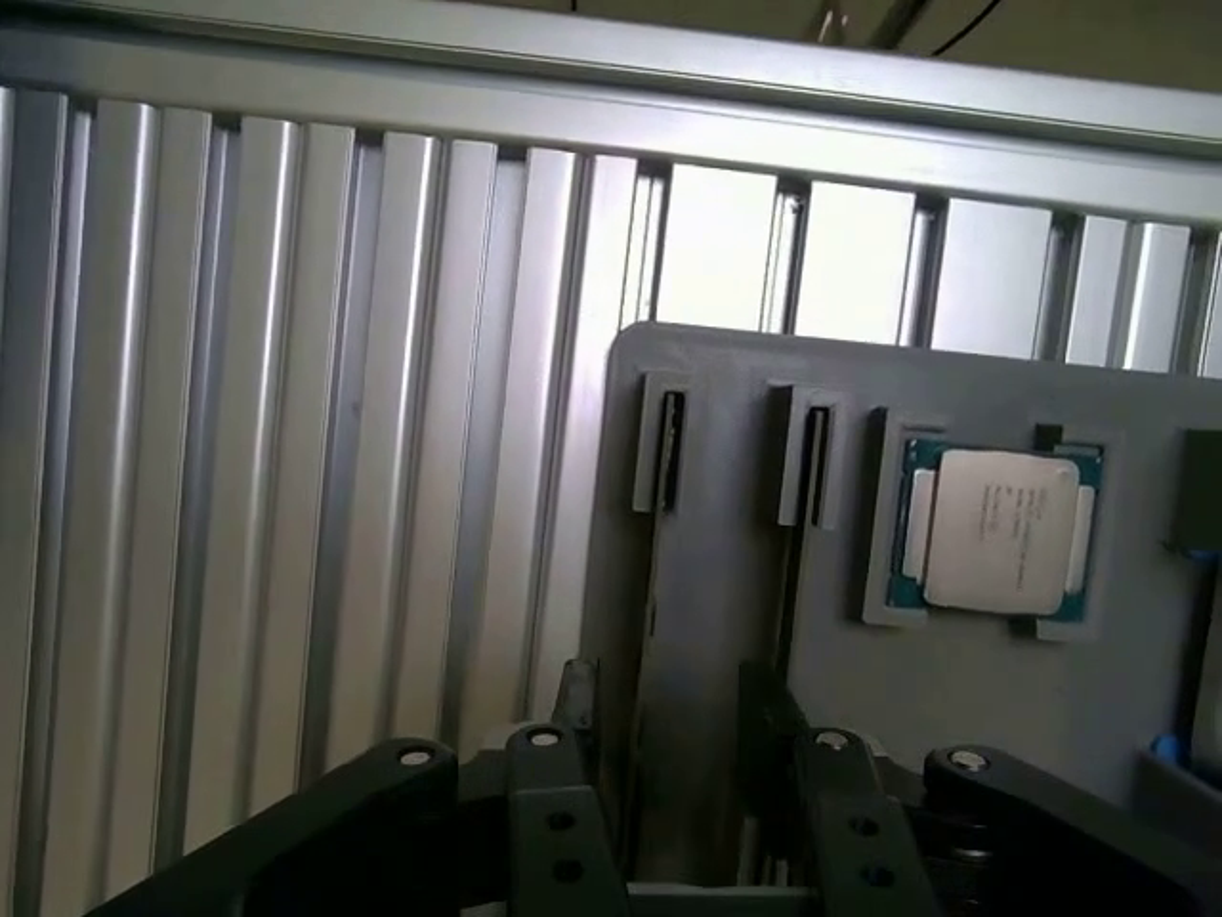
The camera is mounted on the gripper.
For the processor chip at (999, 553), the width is 0.038 m.
